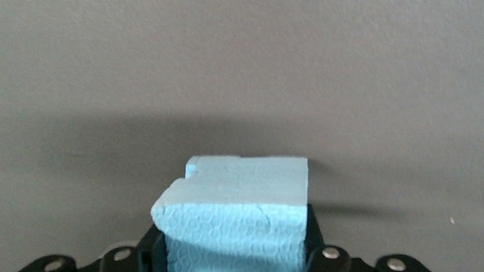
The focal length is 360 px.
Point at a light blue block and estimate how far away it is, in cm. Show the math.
Location: (232, 219)
Edge pixels: (167, 238), (304, 238)
Apparent size = 304 - 167 = 137 px
True size ≈ 5.3 cm
Distance = focal length * true size / apparent size = 360 * 5.3 / 137 = 13.9 cm
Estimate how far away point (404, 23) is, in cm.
17.0
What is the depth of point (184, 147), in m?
0.188
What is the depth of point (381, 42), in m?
0.172
